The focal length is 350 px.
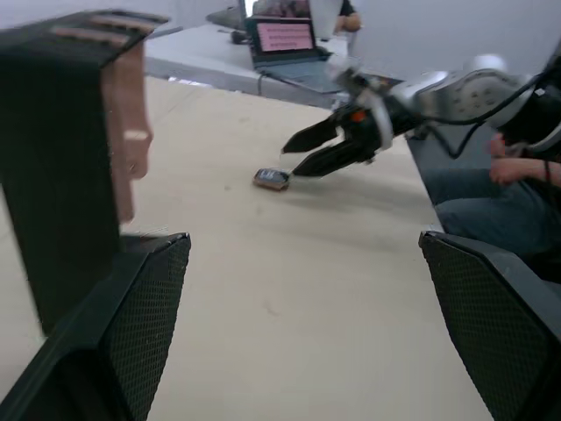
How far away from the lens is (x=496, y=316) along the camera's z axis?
0.226 feet

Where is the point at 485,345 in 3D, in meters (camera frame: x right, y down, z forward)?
(0.044, 0.028, 0.072)

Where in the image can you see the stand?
(61, 159)

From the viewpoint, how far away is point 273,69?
3.213 ft

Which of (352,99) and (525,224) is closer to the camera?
(352,99)

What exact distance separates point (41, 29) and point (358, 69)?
1.028 feet

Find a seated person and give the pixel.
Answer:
(517,162)

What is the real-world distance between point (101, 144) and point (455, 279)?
0.125 metres

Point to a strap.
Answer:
(122, 131)

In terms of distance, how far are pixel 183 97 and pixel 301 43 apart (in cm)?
60.8

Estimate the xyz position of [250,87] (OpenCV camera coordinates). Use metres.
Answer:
(-0.074, -0.340, 0.940)

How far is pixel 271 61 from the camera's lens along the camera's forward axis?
0.997 m

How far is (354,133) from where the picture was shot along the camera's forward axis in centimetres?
37.7

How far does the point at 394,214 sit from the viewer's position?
15.67 inches

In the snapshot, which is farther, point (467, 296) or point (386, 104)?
point (386, 104)

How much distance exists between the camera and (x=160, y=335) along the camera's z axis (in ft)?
0.258

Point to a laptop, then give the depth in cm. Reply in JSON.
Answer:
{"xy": [282, 39], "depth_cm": 103.0}

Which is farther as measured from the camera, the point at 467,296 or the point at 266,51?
the point at 266,51

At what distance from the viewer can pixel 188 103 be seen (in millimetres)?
610

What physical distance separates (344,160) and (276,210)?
9.9 cm

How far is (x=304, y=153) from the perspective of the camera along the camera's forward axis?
0.493 metres
